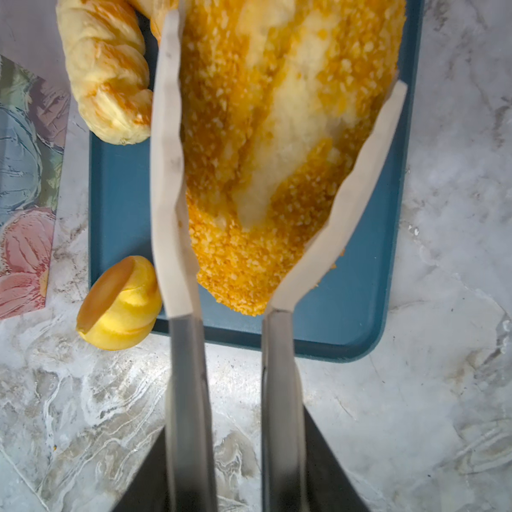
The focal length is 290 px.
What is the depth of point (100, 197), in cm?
27.9
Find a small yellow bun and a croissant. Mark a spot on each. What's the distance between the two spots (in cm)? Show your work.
Small yellow bun: pixel (119, 310), depth: about 21.3 cm
Croissant: pixel (102, 39), depth: about 21.0 cm
Gap in the image plane: about 18.6 cm
Depth gap = 21.3 - 21.0 = 0.3 cm
Total distance = sqrt(gap in the image plane^2 + depth gap^2) = sqrt(18.6^2 + 0.3^2) = 18.6 cm
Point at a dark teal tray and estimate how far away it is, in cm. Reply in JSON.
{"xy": [341, 312], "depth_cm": 24.2}
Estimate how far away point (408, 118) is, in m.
0.214
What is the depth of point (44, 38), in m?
0.285
